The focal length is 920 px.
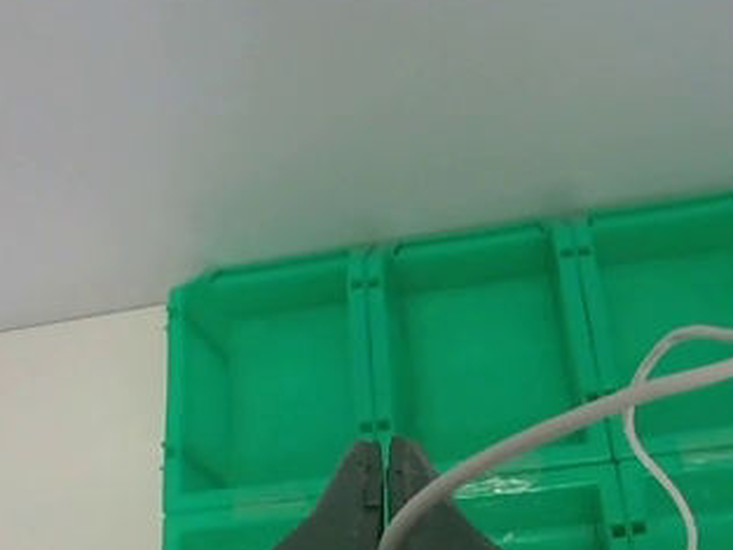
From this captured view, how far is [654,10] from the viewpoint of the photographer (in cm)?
45.2

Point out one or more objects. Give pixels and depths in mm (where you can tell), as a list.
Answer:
- white cable (673, 352)
- green tray (277, 392): 589 mm

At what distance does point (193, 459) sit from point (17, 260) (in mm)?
190

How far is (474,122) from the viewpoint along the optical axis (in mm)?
513

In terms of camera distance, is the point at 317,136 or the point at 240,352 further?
the point at 240,352

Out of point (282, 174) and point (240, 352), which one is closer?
point (282, 174)

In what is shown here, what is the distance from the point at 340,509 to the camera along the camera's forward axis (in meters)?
0.11

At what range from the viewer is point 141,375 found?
2.044ft

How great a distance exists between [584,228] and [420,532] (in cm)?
44.7

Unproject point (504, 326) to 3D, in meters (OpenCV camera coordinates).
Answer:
(0.089, 0.033, 0.583)

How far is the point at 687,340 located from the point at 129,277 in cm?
36.3

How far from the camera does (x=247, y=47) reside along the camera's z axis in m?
0.46

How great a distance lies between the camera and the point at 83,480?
1.945 feet

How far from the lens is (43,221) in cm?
56.3

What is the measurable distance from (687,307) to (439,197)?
0.17m

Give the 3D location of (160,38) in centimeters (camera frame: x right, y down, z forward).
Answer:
(-9.8, -11.2, 44.8)

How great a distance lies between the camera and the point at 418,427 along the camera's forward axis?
55.7 cm

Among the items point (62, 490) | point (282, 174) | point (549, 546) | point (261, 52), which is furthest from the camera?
point (62, 490)
